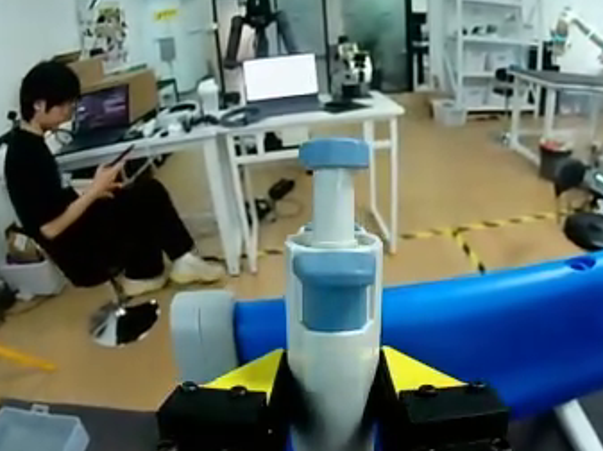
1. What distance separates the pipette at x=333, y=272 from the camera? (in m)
0.085 metres.
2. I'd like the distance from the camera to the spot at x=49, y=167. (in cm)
116.4 centimetres.
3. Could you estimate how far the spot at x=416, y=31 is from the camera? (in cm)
490.2 centimetres.
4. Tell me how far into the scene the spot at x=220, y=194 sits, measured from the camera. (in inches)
66.1 inches.
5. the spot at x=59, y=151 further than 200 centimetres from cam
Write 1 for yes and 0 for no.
0
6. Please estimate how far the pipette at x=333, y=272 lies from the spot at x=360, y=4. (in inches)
228.8 inches.
